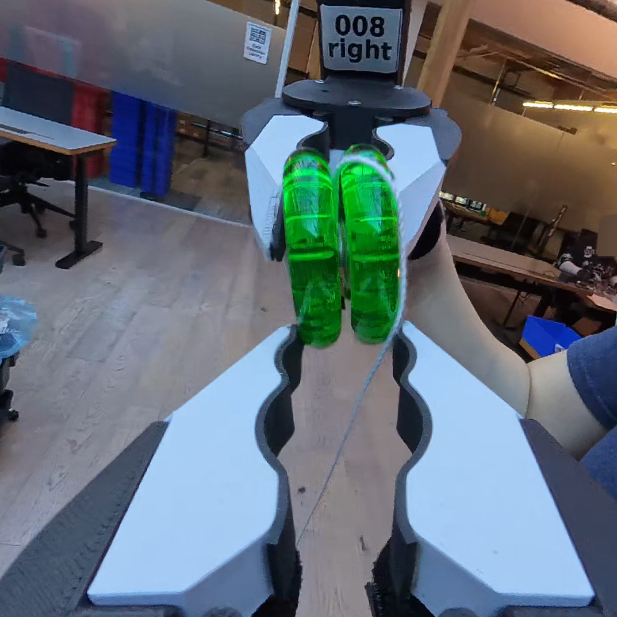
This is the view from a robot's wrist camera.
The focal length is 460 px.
Input: whats closer to the camera point (230, 477) or point (614, 275)
Output: Point (230, 477)
Input: What's the spatial distance between point (24, 463) and point (470, 252)?
Output: 2.98 metres
Input: Estimate the distance from the camera to point (24, 463).
Output: 1.65 metres
Input: Report the depth difference of point (485, 139) with respect to point (470, 252).
Output: 1.58 metres
Input: What's the z-distance of point (97, 50) from the camera?
Output: 4.64 metres
Input: Point (230, 477) and point (533, 138): distance?
Output: 5.79 metres
Input: Point (533, 138) is how far from the camera?
Output: 5.02 metres
